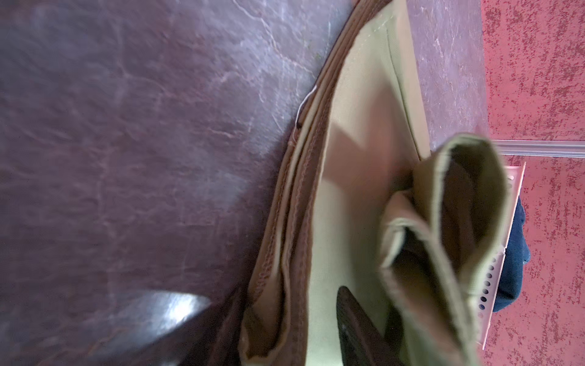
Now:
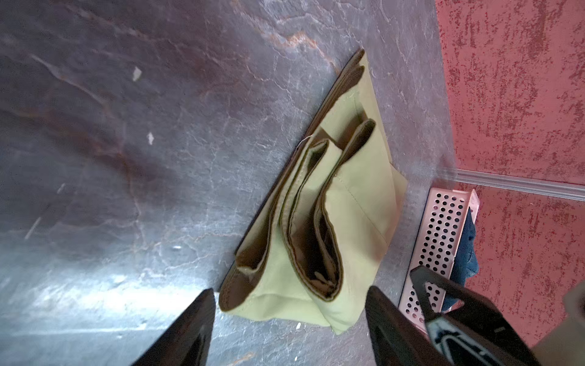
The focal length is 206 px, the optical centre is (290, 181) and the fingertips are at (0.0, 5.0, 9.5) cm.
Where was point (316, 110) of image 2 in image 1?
[321, 61]
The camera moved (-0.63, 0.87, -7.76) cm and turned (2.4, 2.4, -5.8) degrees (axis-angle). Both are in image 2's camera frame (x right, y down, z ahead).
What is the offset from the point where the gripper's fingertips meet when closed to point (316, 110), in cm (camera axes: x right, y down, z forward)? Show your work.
Same point in image 1: (321, 61)
Lens distortion: small
With the camera's turn undone = (321, 61) rotated by (-2.4, -2.4, 5.8) degrees = (323, 76)
Shift in y = 76 − 110 = -34 px
Pixels from centre = 76 − 181 = -105 px
Depth = (focal length × move down − pixels from centre × move ahead) / shift = (206 × 0.87 − (-105) × (-7.76)) / (-34) = (179.22 − 814.8) / (-34) = -635.58 / (-34) = 18.7 cm
Right of the camera ≈ 2.3 cm
Down from the camera ≈ -6.0 cm
Offset = (right, down, depth) − fingertips = (2.3, -6.0, 18.7) − (0.0, 5.0, 9.5) = (2.3, -11.0, 9.2) cm
If I closed now, would that point be between the fingertips? no
